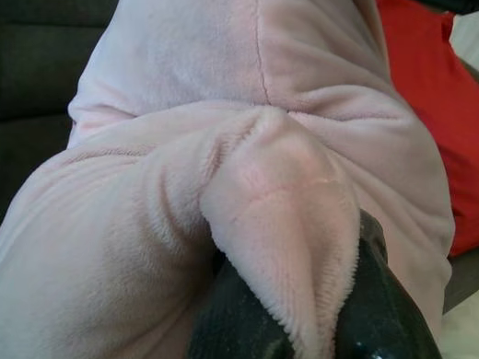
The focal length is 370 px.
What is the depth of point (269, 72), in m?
0.114
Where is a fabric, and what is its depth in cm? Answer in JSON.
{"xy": [242, 121], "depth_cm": 7.1}
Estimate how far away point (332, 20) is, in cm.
13.1
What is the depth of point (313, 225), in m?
0.061
